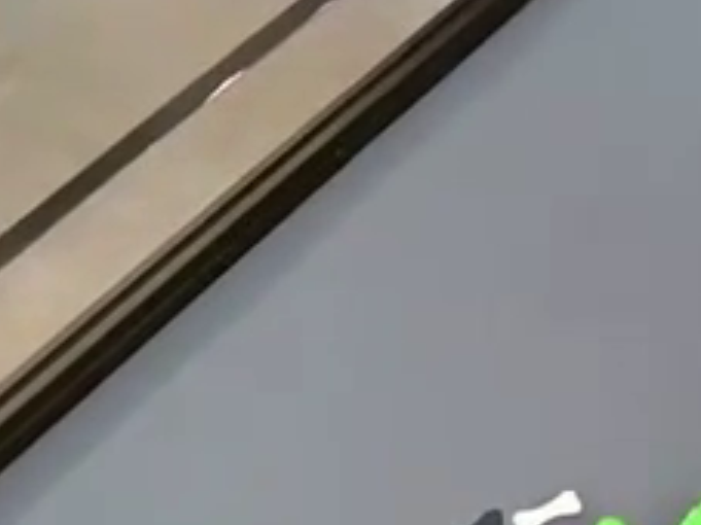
For pixel [480, 165] versus pixel [480, 403], closer to the camera is pixel [480, 403].
For the tiny white bone at [548, 517] versus pixel [35, 35], closer to the camera is the tiny white bone at [548, 517].
distance from the tiny white bone at [548, 517] to pixel [41, 356] is roughly 0.231m
